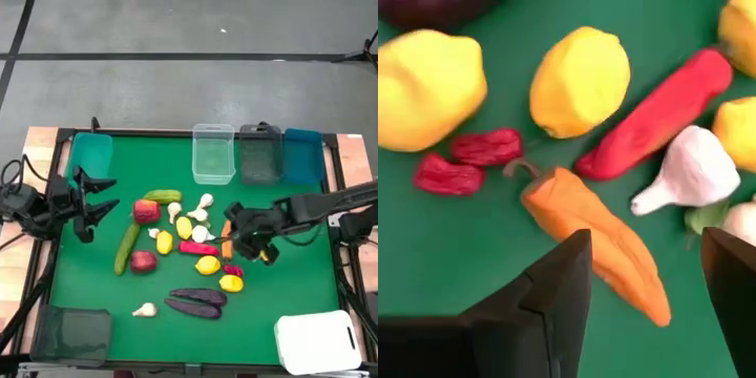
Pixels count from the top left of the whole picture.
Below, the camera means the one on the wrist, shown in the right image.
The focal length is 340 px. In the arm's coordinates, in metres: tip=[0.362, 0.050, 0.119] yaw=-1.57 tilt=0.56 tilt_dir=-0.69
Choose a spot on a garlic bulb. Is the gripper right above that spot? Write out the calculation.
Garlic bulb: at (690, 170)
Spot straight below the gripper: (550, 228)
Gap right in the image ≈ 0.085 m
Gap up in the image ≈ 0.039 m
Image right, in the arm's axes = (cos(yaw), sin(yaw)) = (cos(-1.57), sin(-1.57)) = (0.001, -1.000)
Image up, in the arm's axes = (-sin(yaw), cos(yaw)) = (1.000, 0.001)
Move = gap right × image right + gap up × image up = 0.085 × (0.001, -1.000) + 0.039 × (1.000, 0.001) = (0.039, -0.085) m
New position = tip + move = (0.362, 0.050) + (0.039, -0.085) = (0.401, -0.035) m
Length of the move = √(0.039² + (-0.085)²) = 0.094 m
Lined up (within 0.02 m)? 0.094 ≥ 0.02, so no
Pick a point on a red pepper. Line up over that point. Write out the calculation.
Red pepper: at (655, 113)
Spot straight below the gripper: (550, 228)
Gap right in the image ≈ 0.060 m
Gap up in the image ≈ 0.075 m
Image right, in the arm's axes = (cos(yaw), sin(yaw)) = (cos(-1.57), sin(-1.57)) = (0.001, -1.000)
Image up, in the arm's axes = (-sin(yaw), cos(yaw)) = (1.000, 0.001)
Move = gap right × image right + gap up × image up = 0.060 × (0.001, -1.000) + 0.075 × (1.000, 0.001) = (0.075, -0.060) m
New position = tip + move = (0.362, 0.050) + (0.075, -0.060) = (0.437, -0.010) m
Length of the move = √(0.075² + (-0.060)²) = 0.096 m
Lined up before moving (within 0.02 m)? 0.096 ≥ 0.02, so no
